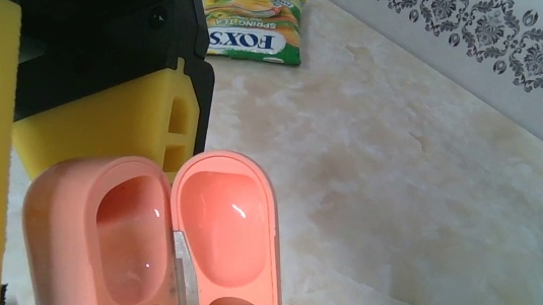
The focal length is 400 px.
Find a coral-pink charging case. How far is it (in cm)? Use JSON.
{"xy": [106, 223], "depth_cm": 8.2}
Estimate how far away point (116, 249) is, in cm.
8.2
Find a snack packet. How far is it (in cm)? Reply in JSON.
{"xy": [252, 20], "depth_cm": 47.4}
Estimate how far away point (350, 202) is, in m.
0.351
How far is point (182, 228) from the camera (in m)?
0.085
